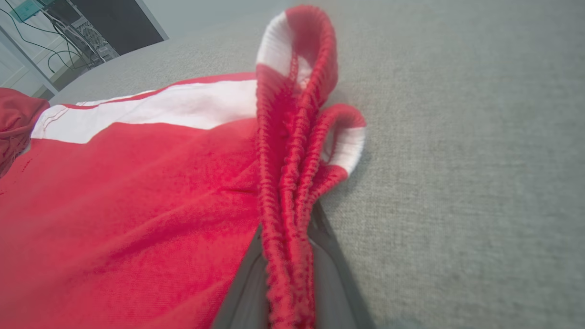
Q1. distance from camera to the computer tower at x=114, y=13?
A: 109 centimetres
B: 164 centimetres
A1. A

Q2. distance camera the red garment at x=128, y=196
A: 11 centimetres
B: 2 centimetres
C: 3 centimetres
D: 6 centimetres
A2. A

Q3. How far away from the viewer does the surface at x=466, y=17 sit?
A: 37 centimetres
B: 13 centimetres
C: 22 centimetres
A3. B

